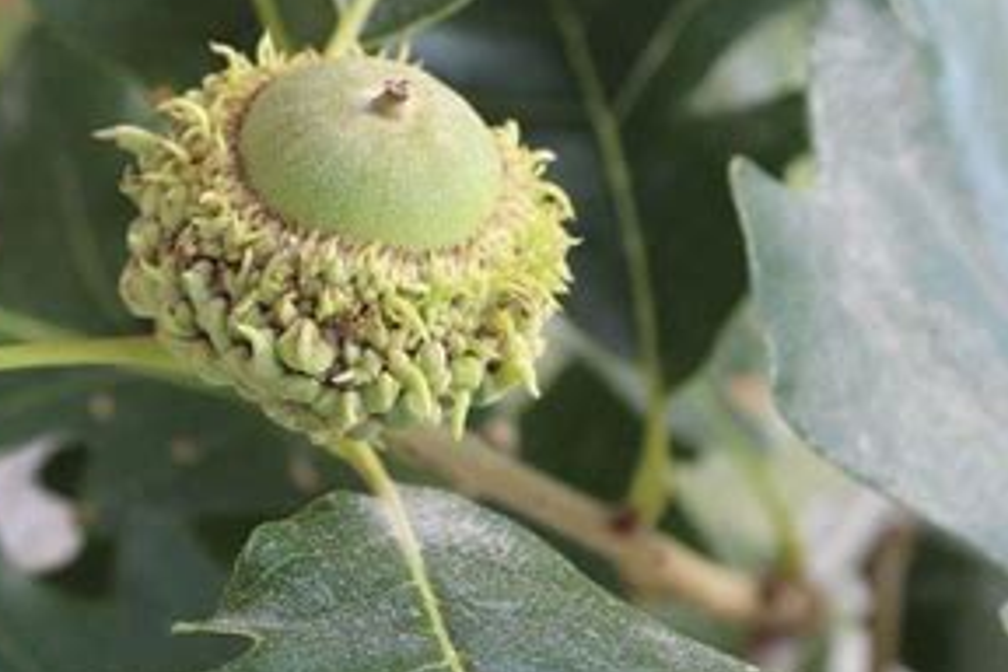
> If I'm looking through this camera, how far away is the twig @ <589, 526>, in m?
Maybe 0.264 m.
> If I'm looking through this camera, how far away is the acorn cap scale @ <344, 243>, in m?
Maybe 0.215 m.
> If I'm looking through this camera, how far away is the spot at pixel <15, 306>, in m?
Maybe 0.280 m.
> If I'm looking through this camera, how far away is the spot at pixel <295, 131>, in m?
Maybe 0.214 m.
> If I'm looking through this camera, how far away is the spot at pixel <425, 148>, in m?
Maybe 0.212 m.
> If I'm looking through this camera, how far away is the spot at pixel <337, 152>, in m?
Maybe 0.212 m.
